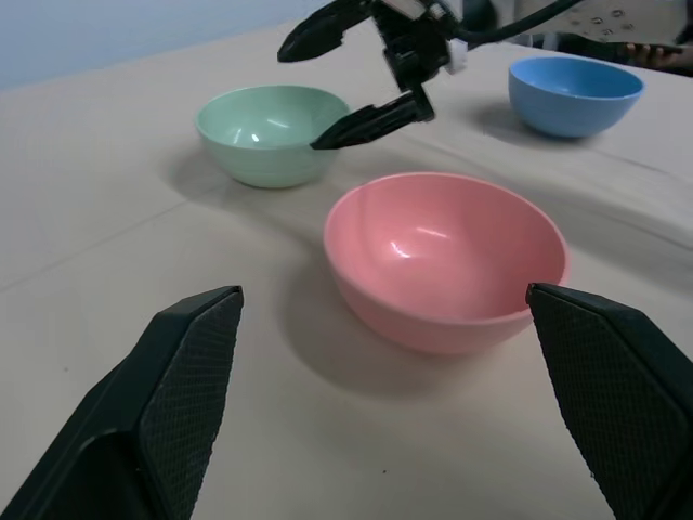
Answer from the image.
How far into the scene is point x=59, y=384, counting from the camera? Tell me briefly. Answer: Somewhere near 21.9 centimeters.
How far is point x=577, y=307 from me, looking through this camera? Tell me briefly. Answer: 8.1 centimeters or so.
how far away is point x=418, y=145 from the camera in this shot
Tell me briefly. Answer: I'd estimate 42.2 centimeters.
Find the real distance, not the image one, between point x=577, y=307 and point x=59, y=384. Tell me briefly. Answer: That's roughly 24.4 centimeters.
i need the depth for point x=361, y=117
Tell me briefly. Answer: Around 28.5 centimeters.
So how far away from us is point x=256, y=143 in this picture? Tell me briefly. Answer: Close to 40.3 centimeters.
